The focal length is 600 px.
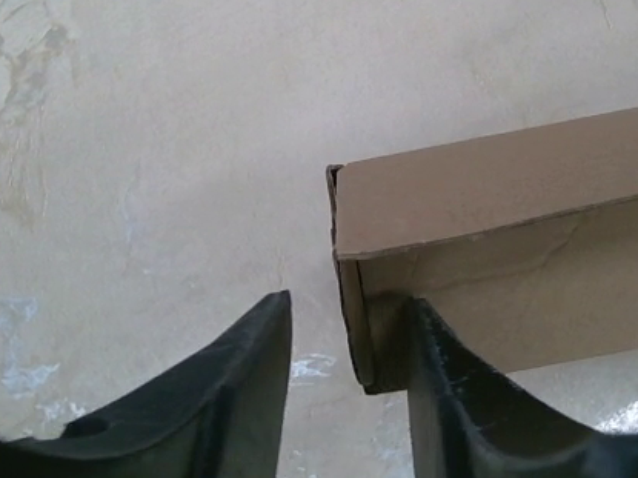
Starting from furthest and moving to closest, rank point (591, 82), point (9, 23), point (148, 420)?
point (9, 23) > point (591, 82) > point (148, 420)

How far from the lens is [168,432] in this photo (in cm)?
7.3

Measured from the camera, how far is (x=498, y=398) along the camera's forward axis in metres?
0.084

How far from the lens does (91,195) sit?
36.2cm

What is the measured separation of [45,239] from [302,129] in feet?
0.528

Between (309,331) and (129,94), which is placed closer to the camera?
(309,331)

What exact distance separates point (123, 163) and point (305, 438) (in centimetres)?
18.9

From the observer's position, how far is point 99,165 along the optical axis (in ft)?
1.196

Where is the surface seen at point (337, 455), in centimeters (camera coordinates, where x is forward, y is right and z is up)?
(32.5, 1.1, -11.5)

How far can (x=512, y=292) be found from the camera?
0.155 meters

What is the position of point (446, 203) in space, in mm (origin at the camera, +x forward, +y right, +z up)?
(146, 32, 9)

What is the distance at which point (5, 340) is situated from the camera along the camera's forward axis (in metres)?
0.357

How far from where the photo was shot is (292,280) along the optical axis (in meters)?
0.341

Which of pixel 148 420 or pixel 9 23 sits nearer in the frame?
pixel 148 420

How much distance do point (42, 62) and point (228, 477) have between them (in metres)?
0.358

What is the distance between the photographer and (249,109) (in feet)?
1.172

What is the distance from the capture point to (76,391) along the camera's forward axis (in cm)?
34.8

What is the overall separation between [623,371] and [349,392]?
14.8 cm

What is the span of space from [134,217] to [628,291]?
0.913ft

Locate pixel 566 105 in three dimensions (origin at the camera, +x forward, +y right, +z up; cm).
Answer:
(33.4, 14.4, 7.8)

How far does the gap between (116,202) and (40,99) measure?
0.082 metres

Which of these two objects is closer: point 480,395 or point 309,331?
point 480,395

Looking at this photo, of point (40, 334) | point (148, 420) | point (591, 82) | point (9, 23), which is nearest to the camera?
point (148, 420)
